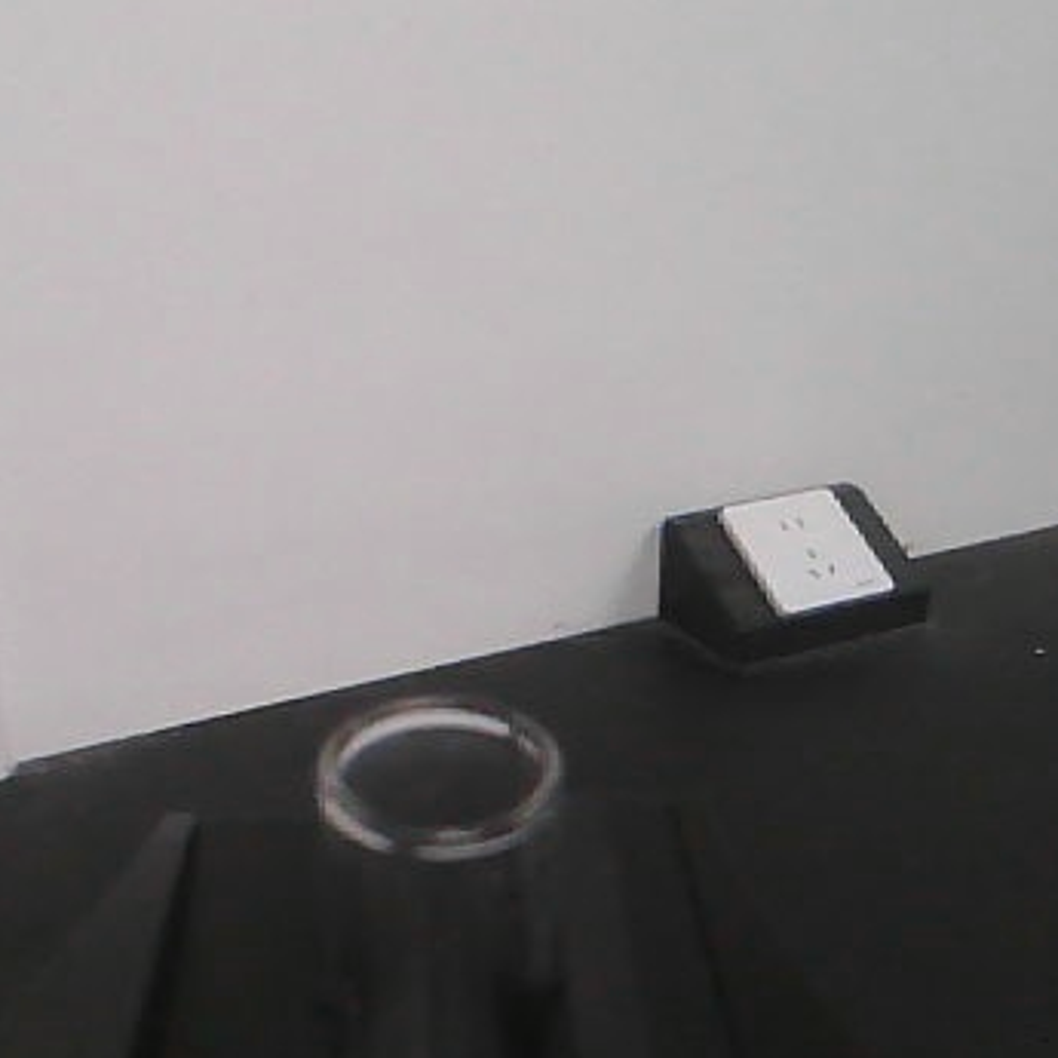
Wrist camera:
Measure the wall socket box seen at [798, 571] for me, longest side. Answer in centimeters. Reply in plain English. Estimated 15.8 centimeters.
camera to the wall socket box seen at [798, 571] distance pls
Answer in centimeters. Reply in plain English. Close to 95.1 centimeters.
